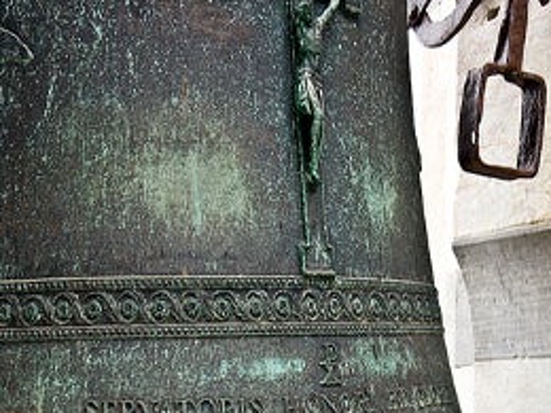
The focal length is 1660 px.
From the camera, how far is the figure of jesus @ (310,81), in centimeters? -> Around 138.4 centimeters.
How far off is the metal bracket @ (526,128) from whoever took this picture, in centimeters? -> Around 168.2 centimeters.
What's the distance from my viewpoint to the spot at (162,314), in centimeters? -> Around 132.3 centimeters.
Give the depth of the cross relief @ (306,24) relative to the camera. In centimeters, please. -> Around 139.4 centimeters.
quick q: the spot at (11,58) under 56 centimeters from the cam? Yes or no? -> No.
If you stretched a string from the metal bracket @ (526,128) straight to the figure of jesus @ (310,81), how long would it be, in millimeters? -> Around 370 millimeters.
